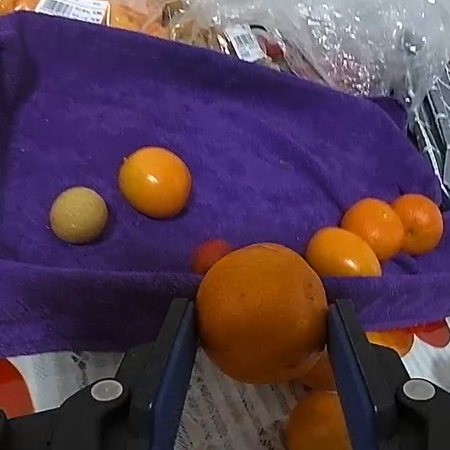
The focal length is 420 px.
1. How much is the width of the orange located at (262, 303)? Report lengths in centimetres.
3.7 centimetres.
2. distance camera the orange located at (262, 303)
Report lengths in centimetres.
11.2 centimetres.
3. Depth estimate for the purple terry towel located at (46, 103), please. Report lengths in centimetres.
22.3 centimetres.
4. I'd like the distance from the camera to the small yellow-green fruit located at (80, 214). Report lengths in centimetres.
15.8 centimetres.
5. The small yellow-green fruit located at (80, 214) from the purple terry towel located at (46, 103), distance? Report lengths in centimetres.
10.7 centimetres.
